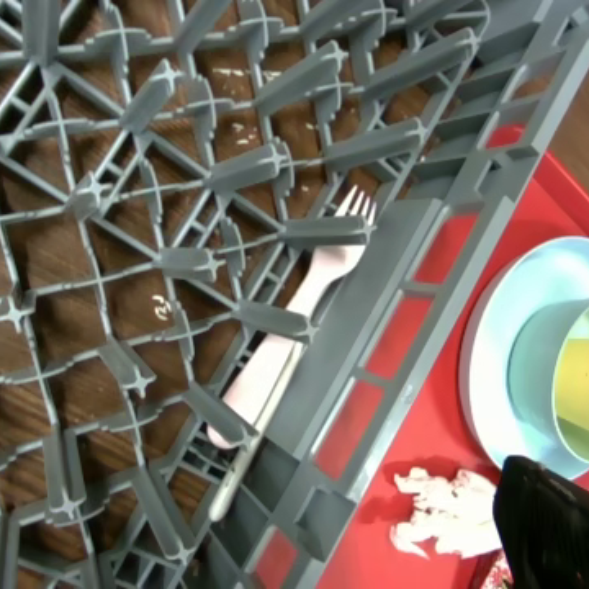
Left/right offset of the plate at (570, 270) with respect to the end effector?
The off-center distance of the plate at (570, 270) from the gripper centerline is 24.9 centimetres to the right.
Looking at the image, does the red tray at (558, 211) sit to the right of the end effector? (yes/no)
yes
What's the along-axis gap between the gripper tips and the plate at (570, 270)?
In the pointing direction, the distance still to close between the jaws and the plate at (570, 270) is 29.6 centimetres.
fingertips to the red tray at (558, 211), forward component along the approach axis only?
Ignoring sideways offset, the red tray at (558, 211) is ahead of the fingertips along the approach axis by 31.4 centimetres.
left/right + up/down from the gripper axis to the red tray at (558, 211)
The alignment correction needed for the red tray at (558, 211) in the tool frame is 23.9 centimetres to the right and 4.6 centimetres down.
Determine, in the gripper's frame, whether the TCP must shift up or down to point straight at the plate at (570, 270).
To aim directly at the plate at (570, 270), the end effector must shift, in its own frame, down.
